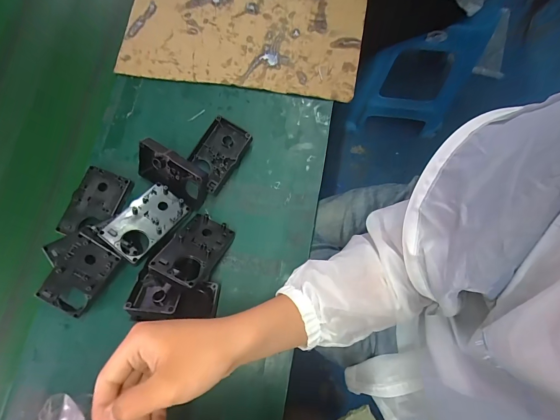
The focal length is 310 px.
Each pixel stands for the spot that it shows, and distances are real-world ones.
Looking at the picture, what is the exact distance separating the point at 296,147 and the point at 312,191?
0.07m

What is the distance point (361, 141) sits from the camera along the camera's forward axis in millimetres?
1311

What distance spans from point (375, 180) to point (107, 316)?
3.887 feet

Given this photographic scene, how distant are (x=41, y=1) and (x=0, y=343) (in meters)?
0.62

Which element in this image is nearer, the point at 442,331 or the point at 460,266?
the point at 460,266

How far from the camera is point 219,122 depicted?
44.4 cm

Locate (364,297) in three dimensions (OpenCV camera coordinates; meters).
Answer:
(0.101, 0.104, 0.369)

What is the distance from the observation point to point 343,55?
1.645 ft

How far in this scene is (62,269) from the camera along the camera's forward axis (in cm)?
37.9

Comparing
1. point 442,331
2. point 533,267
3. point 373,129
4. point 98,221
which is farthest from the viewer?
point 373,129

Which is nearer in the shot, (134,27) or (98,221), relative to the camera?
(98,221)

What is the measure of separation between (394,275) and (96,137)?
47.5cm

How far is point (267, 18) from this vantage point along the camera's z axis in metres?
0.52

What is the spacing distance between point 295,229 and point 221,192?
11.9cm

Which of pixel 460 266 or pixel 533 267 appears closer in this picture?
pixel 533 267

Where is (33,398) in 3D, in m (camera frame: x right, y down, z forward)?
(-0.305, 0.234, 0.383)

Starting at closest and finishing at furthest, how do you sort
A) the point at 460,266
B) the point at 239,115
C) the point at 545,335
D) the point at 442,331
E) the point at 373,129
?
the point at 545,335 < the point at 460,266 < the point at 442,331 < the point at 239,115 < the point at 373,129

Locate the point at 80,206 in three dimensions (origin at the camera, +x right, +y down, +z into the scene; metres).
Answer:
(-0.271, -0.004, 0.420)

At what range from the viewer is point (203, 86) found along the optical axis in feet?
1.60

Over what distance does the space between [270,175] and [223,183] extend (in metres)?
0.07

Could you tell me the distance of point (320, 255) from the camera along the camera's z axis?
0.53m

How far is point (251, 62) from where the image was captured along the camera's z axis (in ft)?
1.62

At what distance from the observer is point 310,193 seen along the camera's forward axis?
0.45m
